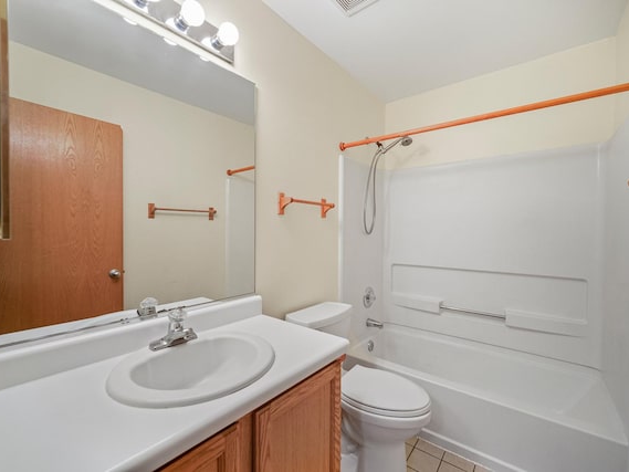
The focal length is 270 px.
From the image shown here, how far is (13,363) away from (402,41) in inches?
87.0

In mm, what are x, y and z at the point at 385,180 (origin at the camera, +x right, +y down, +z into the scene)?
(647, -501, 2424)

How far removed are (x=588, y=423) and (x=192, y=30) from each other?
2.48 metres

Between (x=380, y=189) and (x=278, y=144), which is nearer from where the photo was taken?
(x=278, y=144)

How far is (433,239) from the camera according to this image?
2.16 m

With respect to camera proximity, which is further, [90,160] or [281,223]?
[281,223]

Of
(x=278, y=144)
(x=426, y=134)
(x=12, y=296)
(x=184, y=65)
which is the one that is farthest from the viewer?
(x=426, y=134)

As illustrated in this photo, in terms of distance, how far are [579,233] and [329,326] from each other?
1651mm

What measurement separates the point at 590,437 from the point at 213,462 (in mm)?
1574

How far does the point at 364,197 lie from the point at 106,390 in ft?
6.18

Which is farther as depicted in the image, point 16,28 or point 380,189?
point 380,189

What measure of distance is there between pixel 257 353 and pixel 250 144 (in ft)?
3.15

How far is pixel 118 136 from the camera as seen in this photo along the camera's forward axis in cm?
97

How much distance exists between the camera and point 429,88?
2.16m

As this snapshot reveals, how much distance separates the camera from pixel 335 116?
1.89m

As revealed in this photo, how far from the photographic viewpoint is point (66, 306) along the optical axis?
88cm

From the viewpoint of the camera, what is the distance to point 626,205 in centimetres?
124

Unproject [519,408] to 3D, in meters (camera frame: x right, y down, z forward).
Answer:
(1.03, 0.87, 1.32)

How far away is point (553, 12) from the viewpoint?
1380 mm

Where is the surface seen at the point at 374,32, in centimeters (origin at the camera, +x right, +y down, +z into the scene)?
(35, -119, 157)

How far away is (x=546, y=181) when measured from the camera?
5.68ft

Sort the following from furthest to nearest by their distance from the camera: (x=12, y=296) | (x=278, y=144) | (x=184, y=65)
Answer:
(x=278, y=144) > (x=184, y=65) > (x=12, y=296)

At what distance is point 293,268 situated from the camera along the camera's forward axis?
161 centimetres
